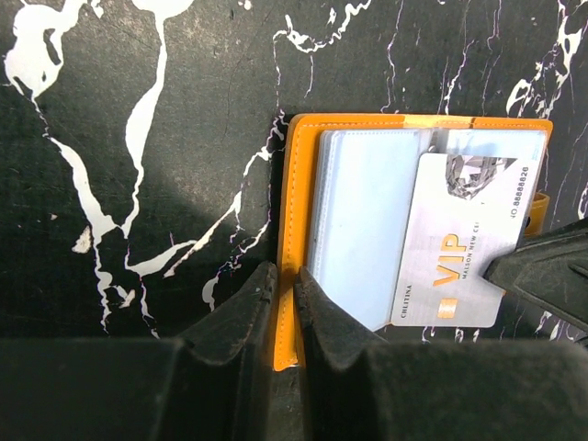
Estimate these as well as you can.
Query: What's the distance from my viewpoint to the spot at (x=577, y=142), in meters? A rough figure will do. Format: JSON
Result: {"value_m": 0.27}
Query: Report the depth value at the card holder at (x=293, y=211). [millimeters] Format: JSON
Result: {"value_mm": 143}
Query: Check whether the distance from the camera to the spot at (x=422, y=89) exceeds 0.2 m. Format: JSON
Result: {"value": false}
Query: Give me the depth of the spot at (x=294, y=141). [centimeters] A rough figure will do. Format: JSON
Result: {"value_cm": 13}
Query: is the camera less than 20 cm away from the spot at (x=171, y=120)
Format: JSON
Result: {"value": true}
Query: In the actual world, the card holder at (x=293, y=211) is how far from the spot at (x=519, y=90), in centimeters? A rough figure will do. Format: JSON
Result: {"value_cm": 15}
